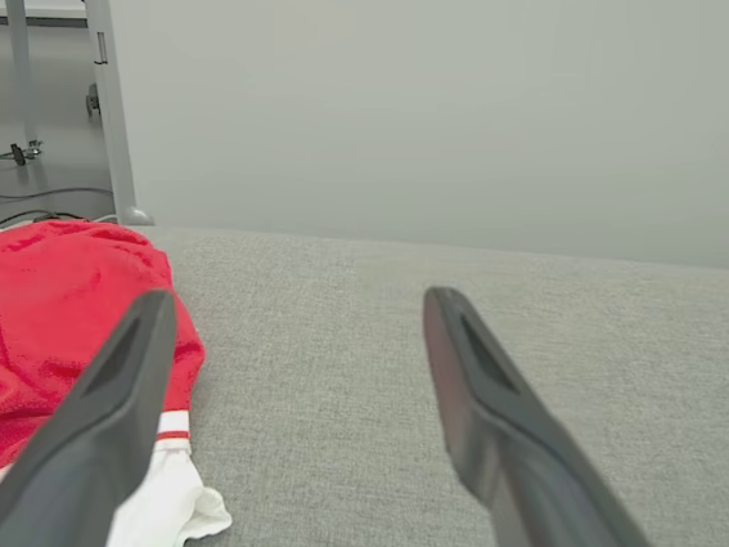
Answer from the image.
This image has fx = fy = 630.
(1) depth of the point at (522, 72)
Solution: Depth: 62.8 centimetres.
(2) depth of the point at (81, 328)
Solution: Depth: 28.9 centimetres.
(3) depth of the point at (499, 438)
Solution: Depth: 7.9 centimetres.
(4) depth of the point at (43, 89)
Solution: Depth: 197.4 centimetres.
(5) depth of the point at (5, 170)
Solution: Depth: 143.5 centimetres.
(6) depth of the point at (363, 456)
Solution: Depth: 28.8 centimetres.
